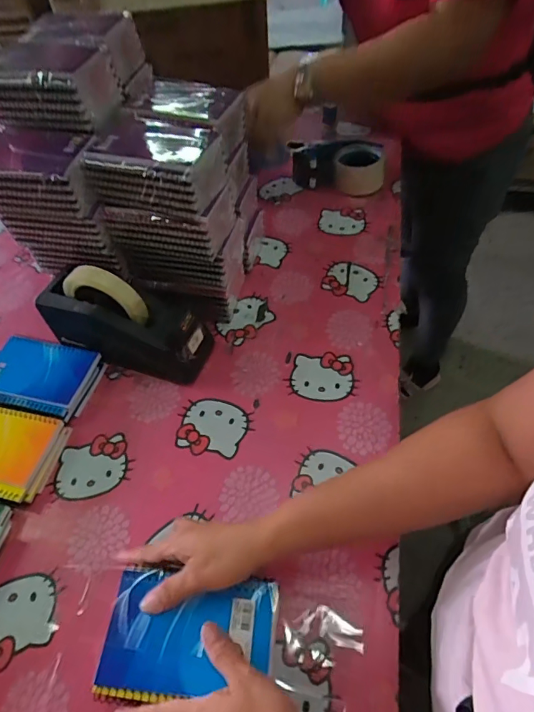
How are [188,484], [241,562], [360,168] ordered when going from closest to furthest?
[241,562]
[188,484]
[360,168]

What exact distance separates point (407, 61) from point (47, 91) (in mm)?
532

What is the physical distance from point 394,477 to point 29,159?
0.563 m

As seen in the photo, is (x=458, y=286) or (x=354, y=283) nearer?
(x=354, y=283)

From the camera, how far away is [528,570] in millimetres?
215

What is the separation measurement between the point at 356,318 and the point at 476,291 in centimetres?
139.3

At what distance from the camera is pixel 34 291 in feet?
2.225

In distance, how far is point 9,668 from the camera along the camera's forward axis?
0.392m

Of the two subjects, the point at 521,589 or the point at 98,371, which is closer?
the point at 521,589

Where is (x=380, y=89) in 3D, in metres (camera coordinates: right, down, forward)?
(0.191, -0.451, 0.747)

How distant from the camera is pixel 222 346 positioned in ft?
1.953

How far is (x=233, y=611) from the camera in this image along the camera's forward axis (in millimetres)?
361

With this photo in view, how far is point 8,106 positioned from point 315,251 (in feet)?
1.446

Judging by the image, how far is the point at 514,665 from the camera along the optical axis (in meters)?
0.226

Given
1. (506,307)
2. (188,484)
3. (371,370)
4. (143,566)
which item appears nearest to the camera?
(143,566)

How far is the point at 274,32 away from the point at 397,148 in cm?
157.4

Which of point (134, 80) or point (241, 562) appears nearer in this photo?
point (241, 562)

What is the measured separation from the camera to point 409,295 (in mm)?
1382

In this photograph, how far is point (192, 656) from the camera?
1.124ft

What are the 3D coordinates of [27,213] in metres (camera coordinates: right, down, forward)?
(-0.278, -0.166, 0.513)

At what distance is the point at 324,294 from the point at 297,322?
0.211 ft

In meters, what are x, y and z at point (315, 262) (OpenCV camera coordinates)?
(0.076, -0.148, 0.694)

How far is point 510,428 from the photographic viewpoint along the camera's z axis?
33.2 cm
